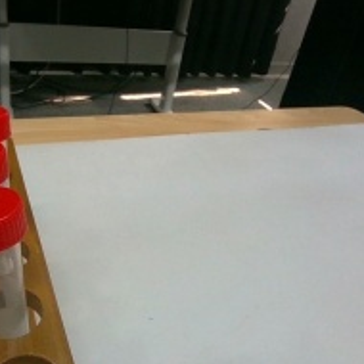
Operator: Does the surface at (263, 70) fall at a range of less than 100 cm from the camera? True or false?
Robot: false
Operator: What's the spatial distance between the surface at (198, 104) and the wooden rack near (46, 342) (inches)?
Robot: ~83.3 in
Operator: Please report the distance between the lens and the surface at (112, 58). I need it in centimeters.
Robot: ~186.9 cm
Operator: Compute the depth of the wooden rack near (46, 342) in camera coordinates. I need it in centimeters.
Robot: ~13.8 cm
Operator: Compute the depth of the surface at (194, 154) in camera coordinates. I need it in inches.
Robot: ~18.0 in
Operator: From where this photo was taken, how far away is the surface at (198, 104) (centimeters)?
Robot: ~219.9 cm
